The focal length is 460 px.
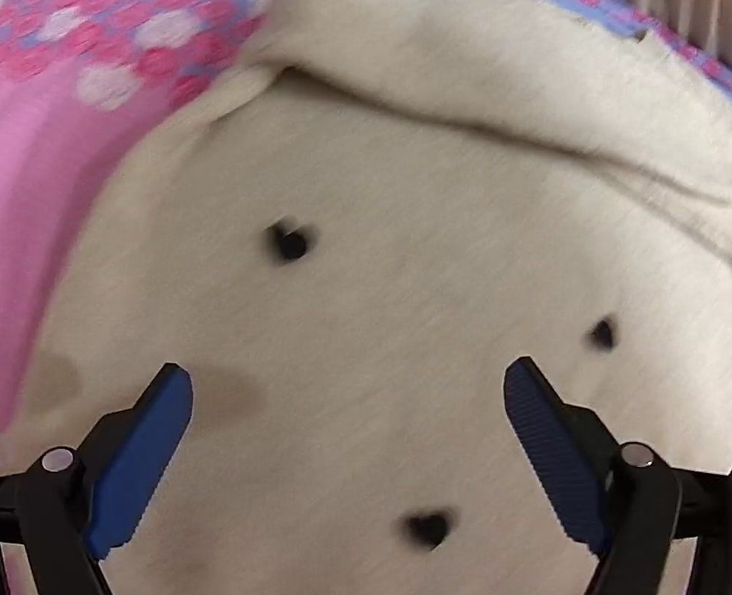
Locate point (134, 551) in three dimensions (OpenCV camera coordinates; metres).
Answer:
(-0.084, 0.099, 0.135)

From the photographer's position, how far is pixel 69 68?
19.7 centimetres

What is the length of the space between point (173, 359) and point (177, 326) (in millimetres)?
13

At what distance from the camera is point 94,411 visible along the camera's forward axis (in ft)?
0.489

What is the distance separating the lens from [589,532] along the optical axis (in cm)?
6.8

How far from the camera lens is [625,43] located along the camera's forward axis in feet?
0.974

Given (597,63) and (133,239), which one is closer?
(133,239)

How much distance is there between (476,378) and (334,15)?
8.38 inches

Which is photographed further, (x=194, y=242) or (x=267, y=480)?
(x=194, y=242)

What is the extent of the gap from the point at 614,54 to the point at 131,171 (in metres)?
0.352

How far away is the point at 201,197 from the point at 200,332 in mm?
58

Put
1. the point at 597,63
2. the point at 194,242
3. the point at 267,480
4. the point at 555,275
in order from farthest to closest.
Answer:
the point at 597,63, the point at 555,275, the point at 194,242, the point at 267,480

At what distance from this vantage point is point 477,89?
0.237 meters

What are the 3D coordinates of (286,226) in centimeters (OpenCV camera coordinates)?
(-3.2, -2.9, 18.3)

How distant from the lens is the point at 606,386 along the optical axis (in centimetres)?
19.6

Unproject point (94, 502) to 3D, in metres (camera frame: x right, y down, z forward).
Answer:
(-0.046, 0.038, 0.064)

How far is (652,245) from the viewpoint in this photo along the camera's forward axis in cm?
23.2

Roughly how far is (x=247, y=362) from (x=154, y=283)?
5.1cm

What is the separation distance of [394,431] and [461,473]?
0.107 feet

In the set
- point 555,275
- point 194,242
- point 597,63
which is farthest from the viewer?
point 597,63

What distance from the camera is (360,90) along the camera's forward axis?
21.5 centimetres

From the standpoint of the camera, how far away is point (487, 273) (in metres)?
0.200

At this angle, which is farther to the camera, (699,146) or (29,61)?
(699,146)
